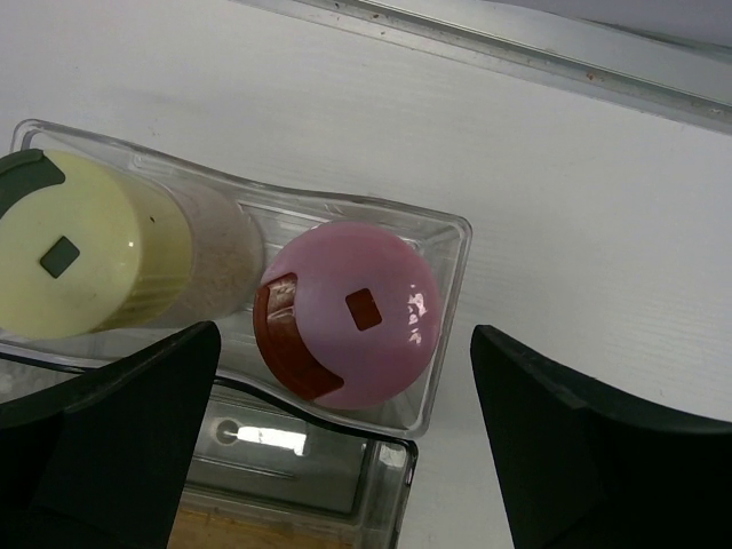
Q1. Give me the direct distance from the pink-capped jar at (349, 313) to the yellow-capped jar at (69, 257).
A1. 6.9 centimeters

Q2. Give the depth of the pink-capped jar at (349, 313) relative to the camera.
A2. 11.0 centimeters

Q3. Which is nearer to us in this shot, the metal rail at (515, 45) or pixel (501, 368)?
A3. Pixel (501, 368)

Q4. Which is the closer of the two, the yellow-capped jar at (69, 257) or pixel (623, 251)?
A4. The yellow-capped jar at (69, 257)

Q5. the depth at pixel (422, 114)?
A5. 21.8 centimeters

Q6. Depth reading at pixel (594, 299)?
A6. 22.3 centimeters

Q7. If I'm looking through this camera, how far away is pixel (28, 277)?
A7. 10.7 centimeters

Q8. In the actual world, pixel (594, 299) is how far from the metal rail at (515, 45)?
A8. 13.6 centimeters

